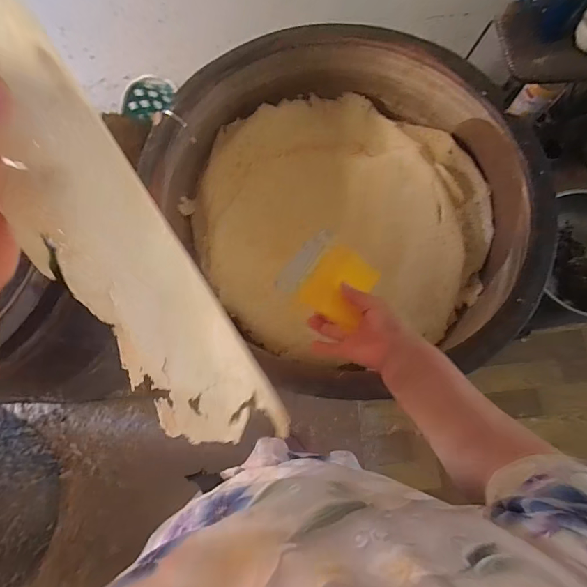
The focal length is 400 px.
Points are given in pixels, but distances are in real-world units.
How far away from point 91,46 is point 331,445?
142.0 cm

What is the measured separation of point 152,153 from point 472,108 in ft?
1.971

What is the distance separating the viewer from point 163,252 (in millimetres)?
252

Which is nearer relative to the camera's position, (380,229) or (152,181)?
(152,181)

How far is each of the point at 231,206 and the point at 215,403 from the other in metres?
0.610

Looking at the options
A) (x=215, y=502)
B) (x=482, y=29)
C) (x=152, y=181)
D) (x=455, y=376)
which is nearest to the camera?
(x=215, y=502)

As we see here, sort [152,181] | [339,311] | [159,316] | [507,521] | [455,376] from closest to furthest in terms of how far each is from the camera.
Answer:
[159,316] < [507,521] < [455,376] < [339,311] < [152,181]

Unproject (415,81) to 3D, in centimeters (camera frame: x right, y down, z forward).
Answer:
(24.4, -42.6, 81.0)

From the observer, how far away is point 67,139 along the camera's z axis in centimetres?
20.7

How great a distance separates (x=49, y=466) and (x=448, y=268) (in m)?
1.234

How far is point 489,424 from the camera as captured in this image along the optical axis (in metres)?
0.401

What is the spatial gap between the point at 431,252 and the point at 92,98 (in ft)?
4.054

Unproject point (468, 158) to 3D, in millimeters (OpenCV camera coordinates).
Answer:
(352, -272, 814)

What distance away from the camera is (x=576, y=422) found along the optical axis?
139.5 cm

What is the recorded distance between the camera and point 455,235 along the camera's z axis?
0.783 metres

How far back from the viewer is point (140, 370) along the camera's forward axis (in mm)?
225

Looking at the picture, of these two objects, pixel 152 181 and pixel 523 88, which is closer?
pixel 152 181

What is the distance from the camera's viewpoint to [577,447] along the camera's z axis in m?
1.339

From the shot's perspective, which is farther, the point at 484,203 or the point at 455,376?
the point at 484,203

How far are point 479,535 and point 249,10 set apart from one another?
53.80 inches

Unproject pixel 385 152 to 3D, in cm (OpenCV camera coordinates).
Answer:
(19.1, -29.3, 83.8)

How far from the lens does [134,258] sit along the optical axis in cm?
23.2

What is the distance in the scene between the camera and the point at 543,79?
3.898 feet
